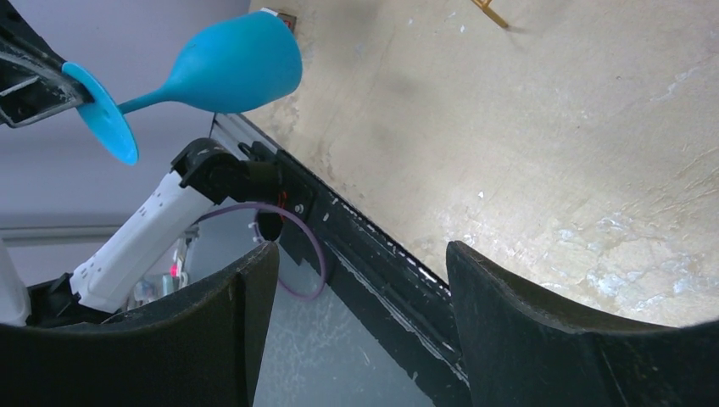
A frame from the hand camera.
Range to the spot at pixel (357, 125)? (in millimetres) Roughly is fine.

approx. 469 mm

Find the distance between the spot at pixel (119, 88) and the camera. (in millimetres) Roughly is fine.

approx. 642 mm

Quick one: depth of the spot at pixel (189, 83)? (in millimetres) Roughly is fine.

approx. 289 mm

